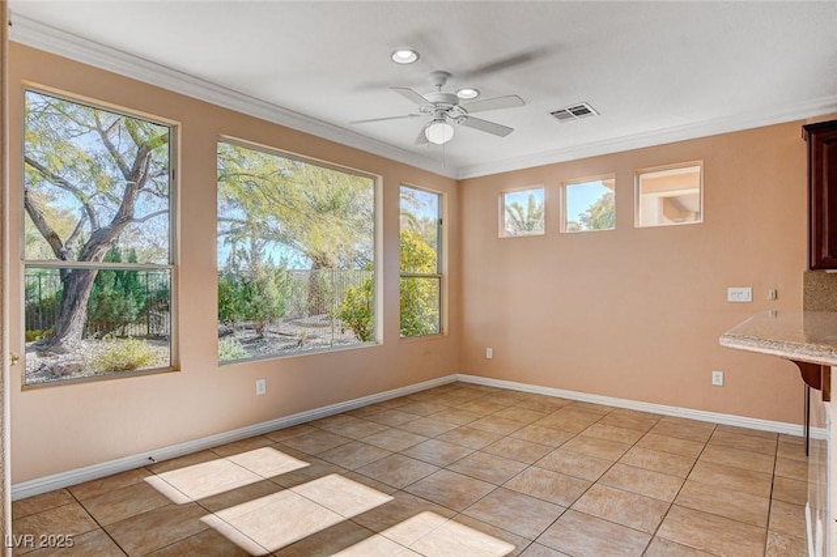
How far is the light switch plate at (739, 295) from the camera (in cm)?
405.1
